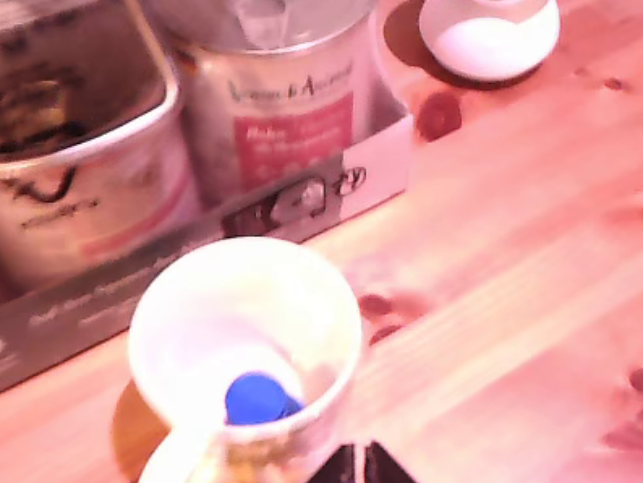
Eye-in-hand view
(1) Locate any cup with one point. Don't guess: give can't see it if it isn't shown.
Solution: <196, 334>
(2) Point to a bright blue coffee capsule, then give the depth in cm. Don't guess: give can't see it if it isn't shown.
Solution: <261, 397>, 27.6 centimetres
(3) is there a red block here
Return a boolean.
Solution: False
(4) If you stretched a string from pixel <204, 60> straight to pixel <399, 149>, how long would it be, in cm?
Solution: 11.5 centimetres
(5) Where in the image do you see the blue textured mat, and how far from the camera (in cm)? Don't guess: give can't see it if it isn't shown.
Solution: can't see it
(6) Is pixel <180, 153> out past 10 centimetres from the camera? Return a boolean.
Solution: True
